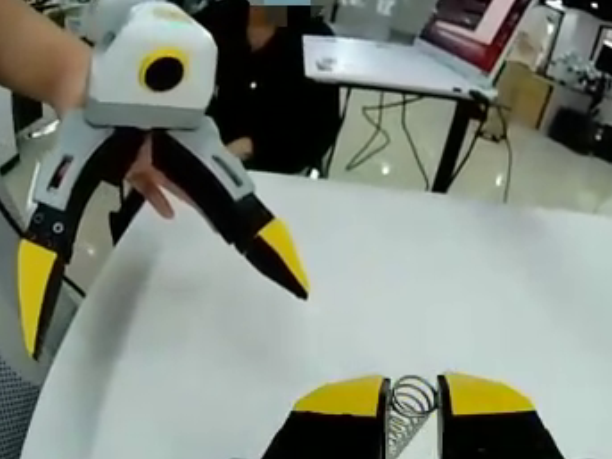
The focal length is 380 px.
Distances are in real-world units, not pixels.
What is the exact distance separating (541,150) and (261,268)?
4.40 m

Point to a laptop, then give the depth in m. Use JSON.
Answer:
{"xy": [484, 4], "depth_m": 0.481}

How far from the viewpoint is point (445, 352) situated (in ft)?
0.87

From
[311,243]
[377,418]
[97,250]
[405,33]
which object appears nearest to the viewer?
[377,418]

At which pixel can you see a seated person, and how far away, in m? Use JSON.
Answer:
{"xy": [268, 58], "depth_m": 0.787}

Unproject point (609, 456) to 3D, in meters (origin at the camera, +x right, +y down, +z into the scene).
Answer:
(0.201, 0.172, 0.169)

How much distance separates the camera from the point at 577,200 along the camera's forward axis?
99.21 inches

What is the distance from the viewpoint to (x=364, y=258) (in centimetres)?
36.4

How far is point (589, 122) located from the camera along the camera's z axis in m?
3.66

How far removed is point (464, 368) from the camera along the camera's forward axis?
25.3 cm

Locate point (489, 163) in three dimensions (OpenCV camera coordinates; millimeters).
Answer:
(1561, -572, 2938)

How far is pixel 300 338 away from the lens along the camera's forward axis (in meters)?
0.27

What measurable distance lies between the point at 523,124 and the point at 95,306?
16.890 feet

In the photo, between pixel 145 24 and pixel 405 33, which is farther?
pixel 405 33

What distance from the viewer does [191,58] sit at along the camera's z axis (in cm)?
17.8

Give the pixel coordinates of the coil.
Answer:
(413, 415)

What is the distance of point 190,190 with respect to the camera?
23.2 centimetres

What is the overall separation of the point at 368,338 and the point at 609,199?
3.65 metres

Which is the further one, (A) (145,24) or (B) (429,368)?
(B) (429,368)

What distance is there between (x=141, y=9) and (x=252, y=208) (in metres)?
0.13
